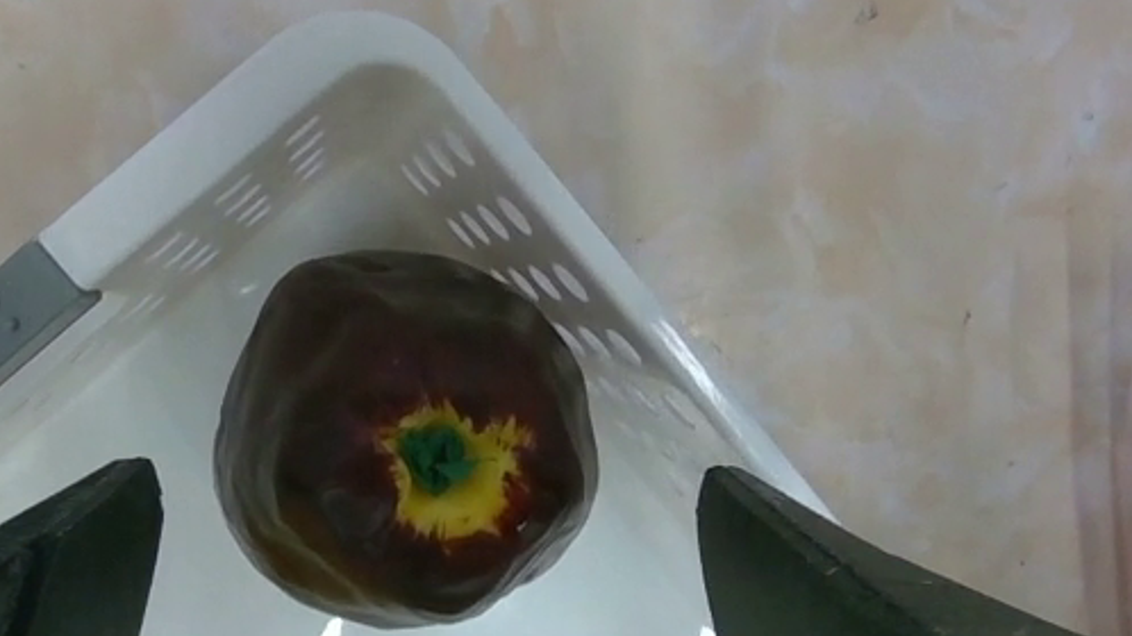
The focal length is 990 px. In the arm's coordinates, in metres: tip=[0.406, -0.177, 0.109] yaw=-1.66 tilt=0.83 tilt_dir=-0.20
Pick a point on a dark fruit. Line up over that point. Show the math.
Dark fruit: pixel (408, 439)
Going straight down, the gripper lands at: (420, 493)
Offset right in the picture ≈ -0.002 m
Offset up in the picture ≈ 0.008 m
Picture right, in the arm's axes = (cos(yaw), sin(yaw)) = (cos(-1.66), sin(-1.66)) = (-0.089, -0.996)
Picture up, in the arm's axes = (-sin(yaw), cos(yaw)) = (0.996, -0.089)
Move = offset right × picture right + offset up × picture up = -0.002 × (-0.089, -0.996) + 0.008 × (0.996, -0.089) = (0.008, 0.001) m
New position = tip + move = (0.406, -0.177) + (0.008, 0.001) = (0.414, -0.176) m
Length of the move = √(0.008² + 0.001²) = 0.008 m
Lined up to begin with (within 0.02 m)? 0.008 < 0.02, so yes
